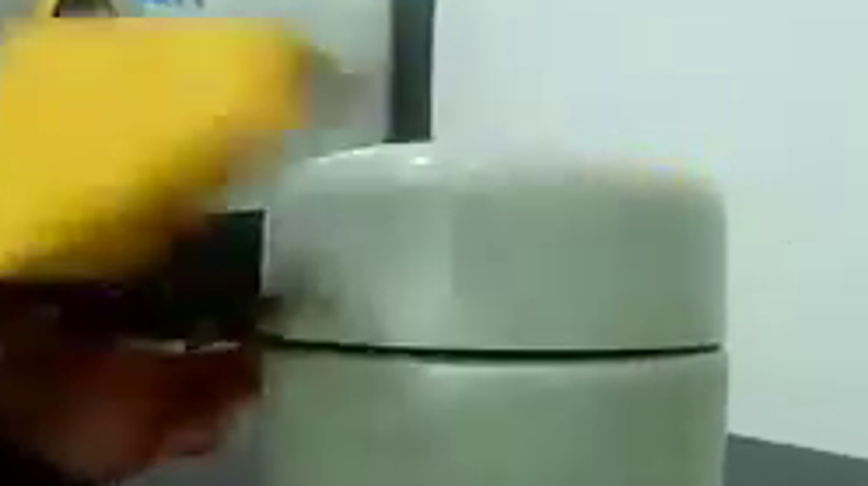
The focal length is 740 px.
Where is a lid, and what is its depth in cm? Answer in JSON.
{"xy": [404, 246], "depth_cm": 6.8}
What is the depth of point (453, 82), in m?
0.97
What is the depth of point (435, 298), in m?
0.07
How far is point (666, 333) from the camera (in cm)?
7.3
